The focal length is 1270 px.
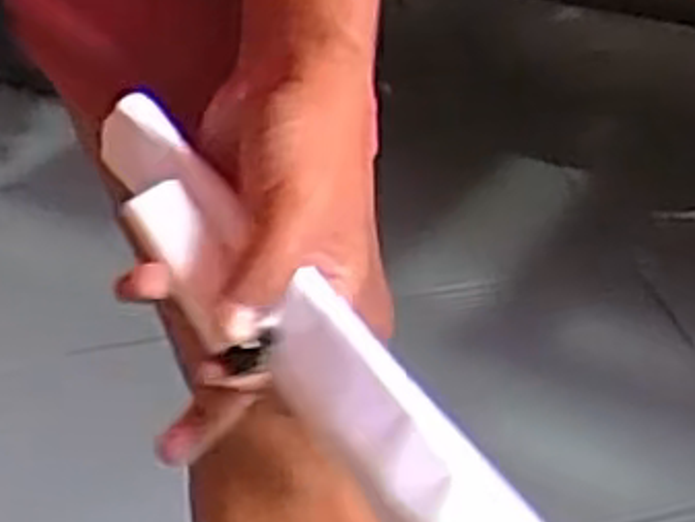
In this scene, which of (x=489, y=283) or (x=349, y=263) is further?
(x=489, y=283)

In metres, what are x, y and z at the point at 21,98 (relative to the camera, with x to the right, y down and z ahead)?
(-0.435, -0.219, 1.737)

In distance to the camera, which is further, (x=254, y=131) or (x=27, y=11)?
(x=27, y=11)

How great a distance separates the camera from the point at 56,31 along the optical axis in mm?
553

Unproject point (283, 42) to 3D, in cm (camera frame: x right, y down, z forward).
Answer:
(-2.4, -8.2, 47.8)

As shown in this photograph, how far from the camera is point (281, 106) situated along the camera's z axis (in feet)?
1.511

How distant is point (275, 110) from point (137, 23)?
9.5 cm

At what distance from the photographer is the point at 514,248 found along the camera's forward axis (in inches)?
70.47

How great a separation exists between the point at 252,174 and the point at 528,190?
1.414 meters

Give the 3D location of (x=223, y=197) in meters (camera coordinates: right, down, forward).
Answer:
(-0.045, -0.023, 0.466)

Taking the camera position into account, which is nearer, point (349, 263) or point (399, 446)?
point (399, 446)

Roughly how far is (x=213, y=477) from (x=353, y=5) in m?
0.314

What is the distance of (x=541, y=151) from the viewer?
1878mm

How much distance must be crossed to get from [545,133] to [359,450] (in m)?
1.507

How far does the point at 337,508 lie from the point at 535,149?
1.292 m

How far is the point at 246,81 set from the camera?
0.483 m

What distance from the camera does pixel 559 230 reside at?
1789 millimetres

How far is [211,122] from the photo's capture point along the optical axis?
0.484 meters

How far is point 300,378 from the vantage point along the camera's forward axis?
0.446 m

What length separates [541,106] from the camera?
1.916m

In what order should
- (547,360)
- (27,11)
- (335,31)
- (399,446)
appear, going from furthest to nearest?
(547,360)
(27,11)
(335,31)
(399,446)

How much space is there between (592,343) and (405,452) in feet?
4.148

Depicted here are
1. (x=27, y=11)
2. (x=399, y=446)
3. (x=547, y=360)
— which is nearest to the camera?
(x=399, y=446)
